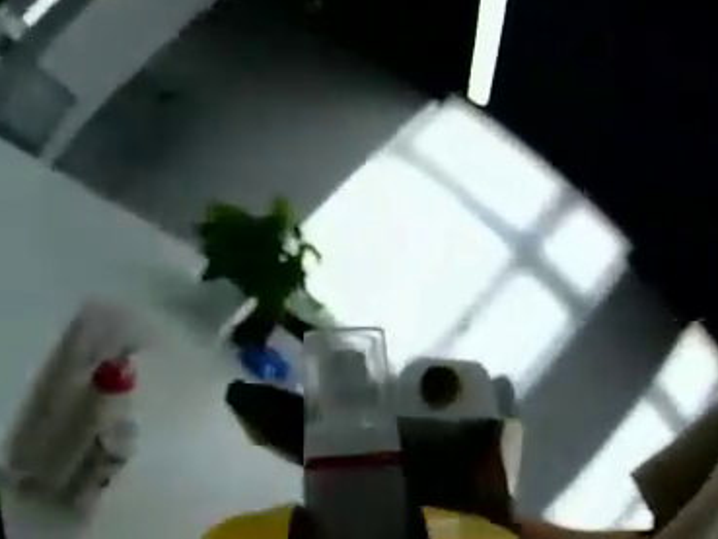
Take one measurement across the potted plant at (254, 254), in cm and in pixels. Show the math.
Actual size ≈ 35.0 cm
Endpoints: (232, 205), (285, 318)
Size in the image = √((285 − 232)² + (318 − 205)²) = 125 px
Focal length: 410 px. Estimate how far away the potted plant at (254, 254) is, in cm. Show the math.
Depth = focal length × actual size / size in the image = 410 × 35.0 / 125 = 114.8 cm
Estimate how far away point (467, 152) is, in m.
2.425
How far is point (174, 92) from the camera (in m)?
2.573
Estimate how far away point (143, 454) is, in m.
0.429
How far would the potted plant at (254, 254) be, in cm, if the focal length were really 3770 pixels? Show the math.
Depth = focal length × actual size / size in the image = 3770 × 35.0 / 125 = 1055.6 cm
